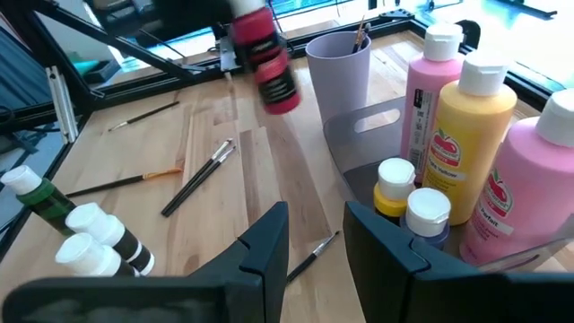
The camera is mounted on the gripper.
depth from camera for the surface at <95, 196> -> The distance from the camera to the surface at <95, 196> is 16.5 inches.
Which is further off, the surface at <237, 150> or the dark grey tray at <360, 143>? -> Of the two, the surface at <237, 150> and the dark grey tray at <360, 143>, the farther is the surface at <237, 150>.
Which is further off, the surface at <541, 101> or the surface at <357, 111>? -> From the camera's viewpoint, the farther of the surface at <541, 101> and the surface at <357, 111> is the surface at <541, 101>.
